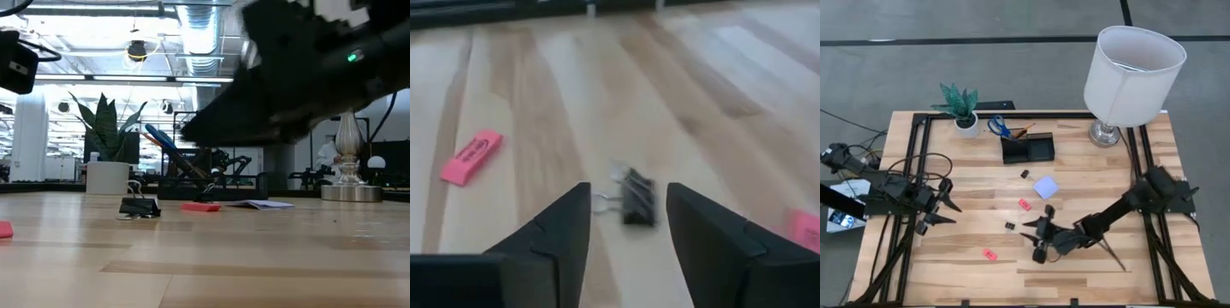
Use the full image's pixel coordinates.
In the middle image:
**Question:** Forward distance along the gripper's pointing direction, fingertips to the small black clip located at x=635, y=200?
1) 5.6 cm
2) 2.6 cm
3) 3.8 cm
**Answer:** 1

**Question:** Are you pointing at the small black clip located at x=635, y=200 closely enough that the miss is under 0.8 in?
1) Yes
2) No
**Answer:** 2

